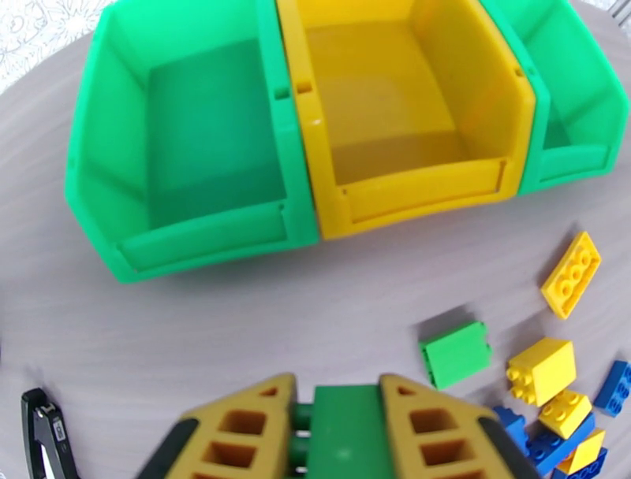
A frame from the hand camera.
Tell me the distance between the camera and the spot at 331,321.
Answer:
19.0 cm
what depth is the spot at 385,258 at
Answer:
19.8 cm
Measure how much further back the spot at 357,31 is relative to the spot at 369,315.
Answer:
3.2 cm
